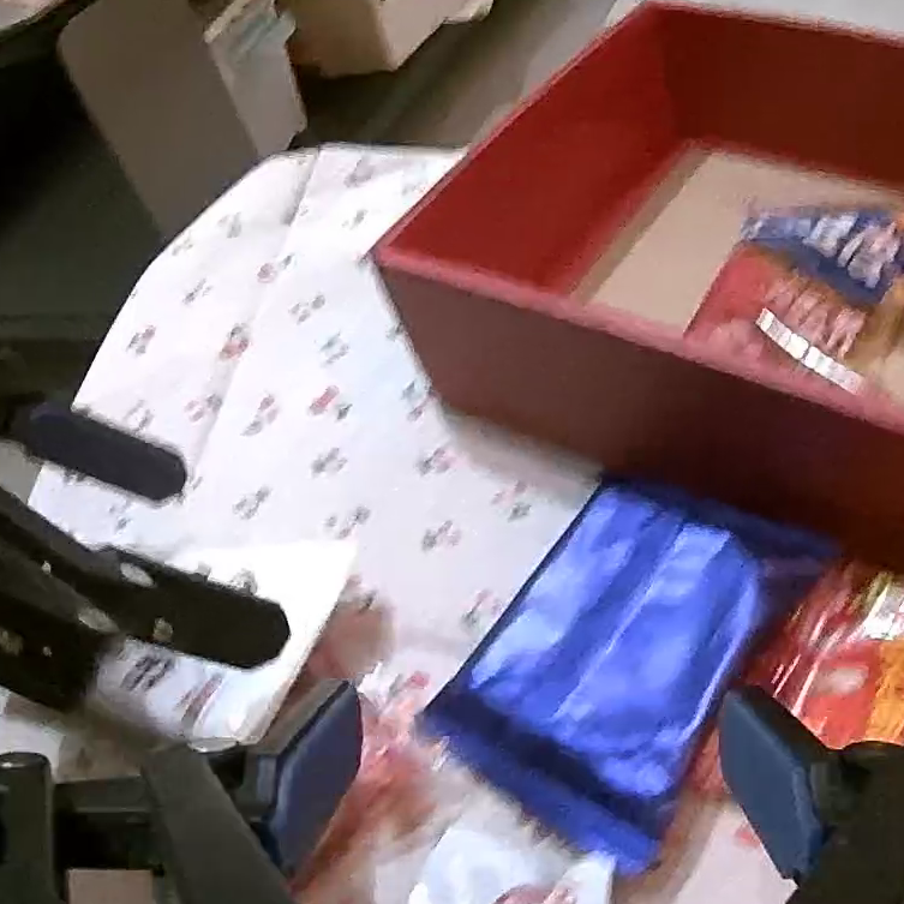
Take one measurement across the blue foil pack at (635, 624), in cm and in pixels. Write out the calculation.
True size ~ 9.8 cm
Opposite edges: (526, 809), (709, 501)
Size in the image = sqrt((709 - 526)**2 + (809 - 501)**2) = 358 px
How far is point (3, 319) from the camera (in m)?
0.707
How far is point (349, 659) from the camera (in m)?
0.260
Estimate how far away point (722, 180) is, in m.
0.356
